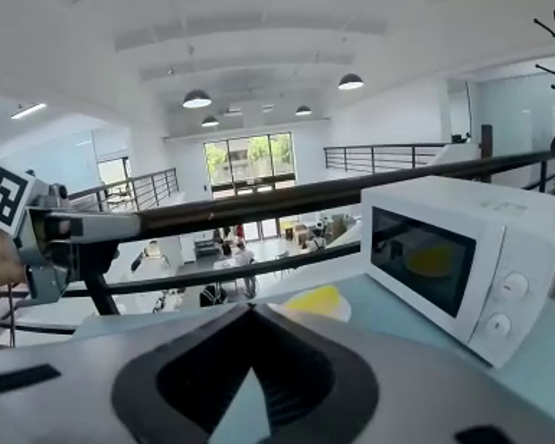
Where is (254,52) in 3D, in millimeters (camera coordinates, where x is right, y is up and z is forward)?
(-458, 3817, 4052)

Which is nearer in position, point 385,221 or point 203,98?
point 385,221

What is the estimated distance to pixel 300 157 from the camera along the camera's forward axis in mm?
7131

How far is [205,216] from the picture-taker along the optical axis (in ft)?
1.82

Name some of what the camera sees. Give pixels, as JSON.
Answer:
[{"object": "plate", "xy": [340, 314]}]

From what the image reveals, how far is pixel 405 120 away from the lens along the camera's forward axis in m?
4.26

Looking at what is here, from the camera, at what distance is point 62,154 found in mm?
3444

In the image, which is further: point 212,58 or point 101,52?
point 212,58

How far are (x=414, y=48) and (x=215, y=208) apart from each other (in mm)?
5246

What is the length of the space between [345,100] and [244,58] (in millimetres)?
3398

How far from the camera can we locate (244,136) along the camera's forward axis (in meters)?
6.37

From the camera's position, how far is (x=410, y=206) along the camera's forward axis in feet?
1.36

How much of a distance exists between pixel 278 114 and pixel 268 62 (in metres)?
2.03

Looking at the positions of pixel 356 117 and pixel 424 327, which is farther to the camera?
pixel 356 117

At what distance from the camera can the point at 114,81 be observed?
299.3cm

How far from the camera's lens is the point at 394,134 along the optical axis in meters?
4.69

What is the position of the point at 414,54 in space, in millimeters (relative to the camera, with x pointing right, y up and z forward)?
(2869, 3265, 3306)

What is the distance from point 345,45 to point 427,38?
1918mm
